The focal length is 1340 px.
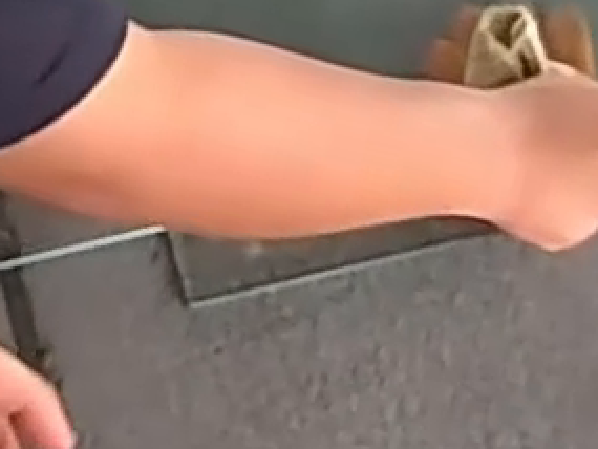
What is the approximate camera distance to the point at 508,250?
0.794 m

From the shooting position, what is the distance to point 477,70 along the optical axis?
0.784m

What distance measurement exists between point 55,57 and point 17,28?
0.84 inches

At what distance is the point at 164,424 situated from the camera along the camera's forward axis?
0.734m

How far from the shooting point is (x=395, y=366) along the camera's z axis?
75.4 cm

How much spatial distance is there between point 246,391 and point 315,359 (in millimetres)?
43

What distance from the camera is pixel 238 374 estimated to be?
0.749m

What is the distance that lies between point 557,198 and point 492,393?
0.378ft

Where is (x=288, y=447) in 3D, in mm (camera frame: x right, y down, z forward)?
(-6, 123, 735)

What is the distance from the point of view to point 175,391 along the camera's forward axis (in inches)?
29.21

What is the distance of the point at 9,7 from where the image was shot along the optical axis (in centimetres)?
50.2

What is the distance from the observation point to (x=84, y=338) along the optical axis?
2.432 feet

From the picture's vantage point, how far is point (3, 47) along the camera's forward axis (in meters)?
0.507

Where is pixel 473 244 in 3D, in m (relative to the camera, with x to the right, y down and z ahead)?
(0.103, 0.012, 0.798)

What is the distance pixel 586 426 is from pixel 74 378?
285 mm

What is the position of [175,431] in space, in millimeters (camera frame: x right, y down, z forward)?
(-68, 113, 733)
